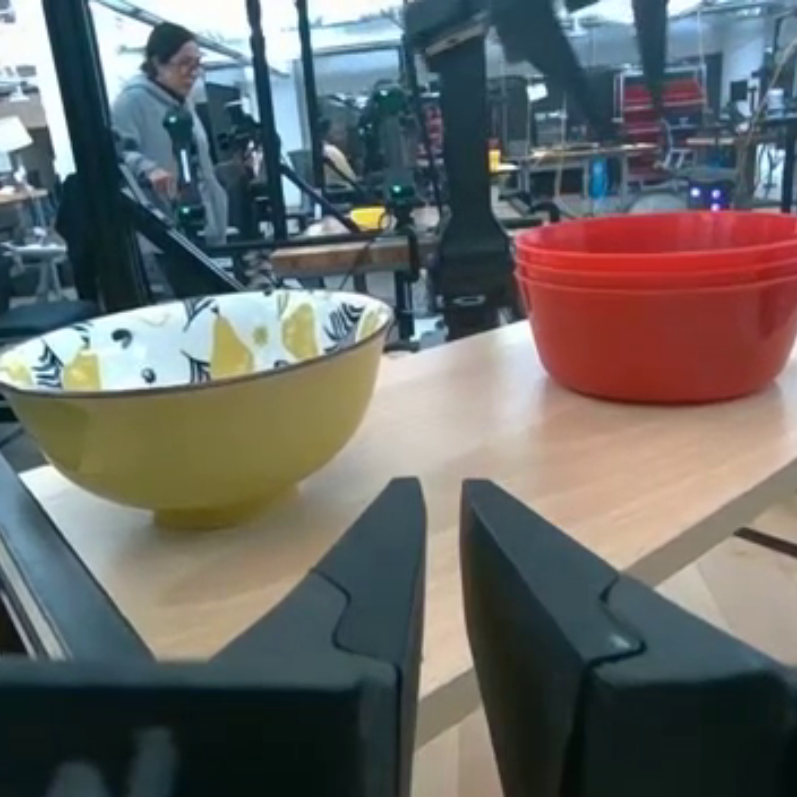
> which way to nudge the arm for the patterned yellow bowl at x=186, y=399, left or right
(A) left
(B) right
(A) left
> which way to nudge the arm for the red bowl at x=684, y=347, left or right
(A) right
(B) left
(A) right
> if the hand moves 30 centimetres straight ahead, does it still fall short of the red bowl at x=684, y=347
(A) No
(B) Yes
(A) No
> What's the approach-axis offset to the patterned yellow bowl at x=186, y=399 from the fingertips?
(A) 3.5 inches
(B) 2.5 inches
(B) 2.5 inches
